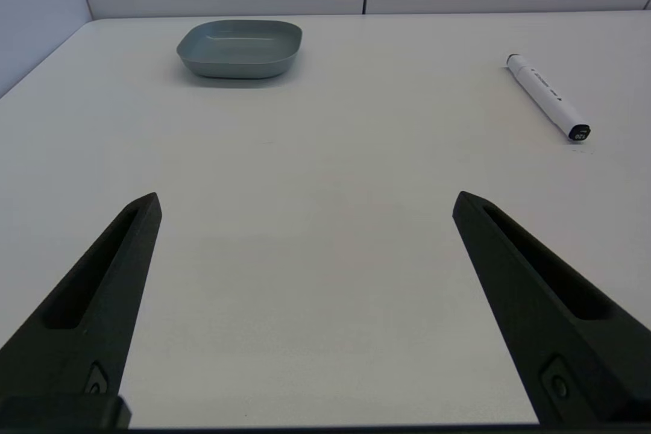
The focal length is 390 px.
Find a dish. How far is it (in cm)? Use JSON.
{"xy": [240, 48], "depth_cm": 46.1}
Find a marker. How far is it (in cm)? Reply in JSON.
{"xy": [547, 96], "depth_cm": 34.7}
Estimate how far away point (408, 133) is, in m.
0.335
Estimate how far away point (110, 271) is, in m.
0.085
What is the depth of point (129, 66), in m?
0.457
